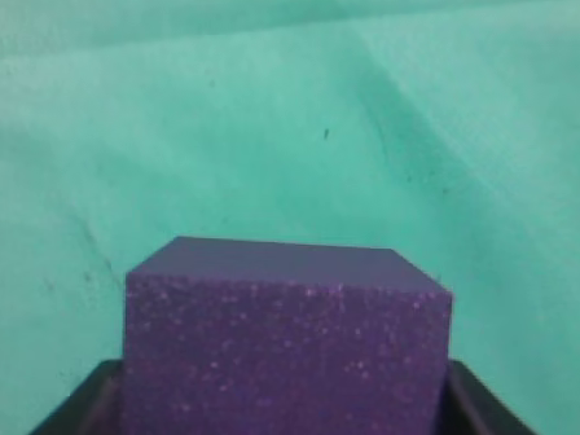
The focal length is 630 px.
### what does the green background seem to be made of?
some kind of fabric, it looks like

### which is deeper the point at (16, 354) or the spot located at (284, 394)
The point at (16, 354)

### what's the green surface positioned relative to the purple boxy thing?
the green surface is behind the purple boxy thing.

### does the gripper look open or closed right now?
can't tell from this view

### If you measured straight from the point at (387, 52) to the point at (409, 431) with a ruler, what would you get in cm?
~9.8 cm

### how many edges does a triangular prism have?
a triangular prism has nine edges.

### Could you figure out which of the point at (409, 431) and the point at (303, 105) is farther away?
The point at (303, 105)

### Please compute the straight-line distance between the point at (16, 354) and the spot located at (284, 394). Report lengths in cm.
~9.5 cm

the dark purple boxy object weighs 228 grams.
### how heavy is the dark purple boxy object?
it weighs 228 grams.

